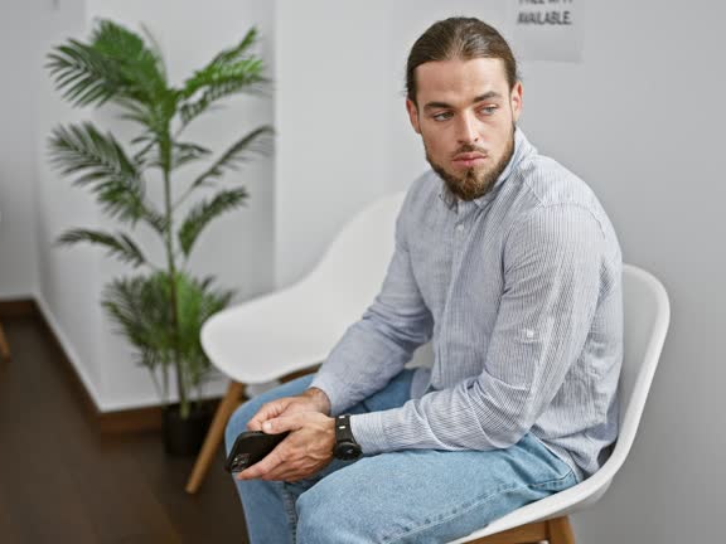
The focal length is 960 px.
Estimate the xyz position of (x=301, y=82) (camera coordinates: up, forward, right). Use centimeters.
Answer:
(61, 308, -20)

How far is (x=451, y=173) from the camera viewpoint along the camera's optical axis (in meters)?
1.74

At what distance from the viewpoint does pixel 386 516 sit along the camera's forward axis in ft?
5.00

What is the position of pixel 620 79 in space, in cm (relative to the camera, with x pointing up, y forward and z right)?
(40, 203, 54)

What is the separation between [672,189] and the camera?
6.31 feet

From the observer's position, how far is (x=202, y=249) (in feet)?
11.0

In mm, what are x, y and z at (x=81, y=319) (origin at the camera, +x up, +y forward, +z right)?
(-181, 3660, -1077)

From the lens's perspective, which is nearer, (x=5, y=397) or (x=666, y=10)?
(x=666, y=10)

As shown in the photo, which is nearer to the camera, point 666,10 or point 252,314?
point 666,10

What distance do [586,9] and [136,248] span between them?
1.58m

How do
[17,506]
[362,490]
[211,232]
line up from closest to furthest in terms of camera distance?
1. [362,490]
2. [17,506]
3. [211,232]

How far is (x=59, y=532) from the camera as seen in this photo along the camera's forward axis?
8.66 feet

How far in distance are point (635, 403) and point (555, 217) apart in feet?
1.18

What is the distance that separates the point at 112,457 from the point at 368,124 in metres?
1.38

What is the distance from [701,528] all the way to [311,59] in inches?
72.6

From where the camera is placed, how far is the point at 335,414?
6.38 ft

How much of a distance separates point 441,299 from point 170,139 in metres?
1.39

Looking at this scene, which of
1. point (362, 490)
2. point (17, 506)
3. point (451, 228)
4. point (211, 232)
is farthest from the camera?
point (211, 232)

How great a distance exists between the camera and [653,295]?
70.9 inches

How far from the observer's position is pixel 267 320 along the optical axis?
2.78 meters

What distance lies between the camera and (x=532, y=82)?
2.34 m

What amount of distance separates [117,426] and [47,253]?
1418mm

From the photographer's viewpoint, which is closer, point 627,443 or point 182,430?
point 627,443
